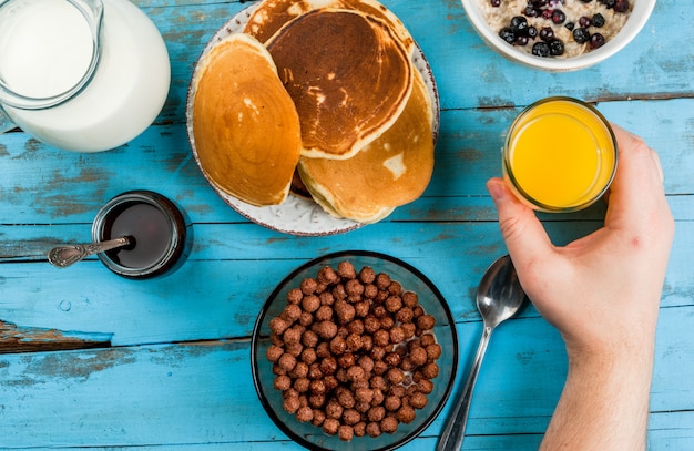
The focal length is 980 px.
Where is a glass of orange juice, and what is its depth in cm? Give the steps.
Location: (560, 155)
Edge pixels: (534, 208), (584, 102)
Size in pixels = sqrt((584 - 534)^2 + (208 - 102)^2) = 117 px
True size: about 7.2 cm
Depth = focal length * true size / size in pixels = 980 * 7.2 / 117 = 60.3 cm
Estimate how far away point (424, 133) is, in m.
0.647
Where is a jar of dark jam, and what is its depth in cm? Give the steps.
Location: (143, 234)
Edge pixels: (100, 209), (183, 258)
Size in pixels = sqrt((183 - 100)^2 + (258 - 209)^2) = 96 px
True size: about 6.6 cm
Depth = focal length * true size / size in pixels = 980 * 6.6 / 96 = 67.4 cm
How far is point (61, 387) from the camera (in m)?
0.696
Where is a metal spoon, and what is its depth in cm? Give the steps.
Location: (83, 250)
Edge pixels: (48, 259), (131, 239)
Size in pixels = sqrt((131 - 48)^2 + (259 - 239)^2) = 85 px
True size: about 5.4 cm
Depth = focal length * true size / size in pixels = 980 * 5.4 / 85 = 62.3 cm
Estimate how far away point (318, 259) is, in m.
0.664
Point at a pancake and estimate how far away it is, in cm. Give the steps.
Location: (244, 122)
Edge pixels: (228, 38), (262, 204)
Size in pixels = sqrt((262 - 228)^2 + (204 - 38)^2) = 169 px
True size: about 10.6 cm
Depth = focal length * true size / size in pixels = 980 * 10.6 / 169 = 61.5 cm
